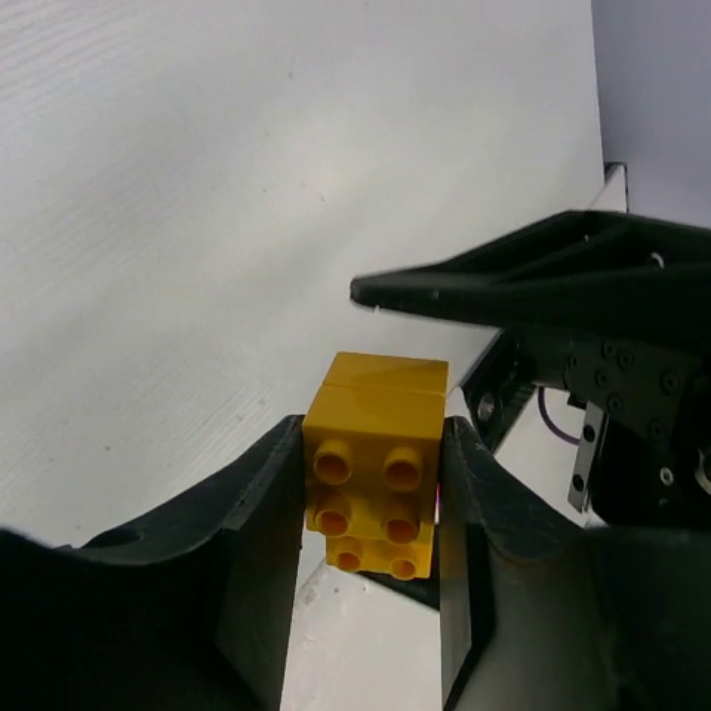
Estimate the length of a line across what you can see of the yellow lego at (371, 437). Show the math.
Actual size ≈ 6.3 cm
Endpoints: (360, 571), (379, 356)
Size in pixels = √((379 - 360)² + (571 - 356)²) = 216 px
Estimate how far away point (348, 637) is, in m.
0.471
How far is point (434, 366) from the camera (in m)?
0.159
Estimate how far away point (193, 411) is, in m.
0.308
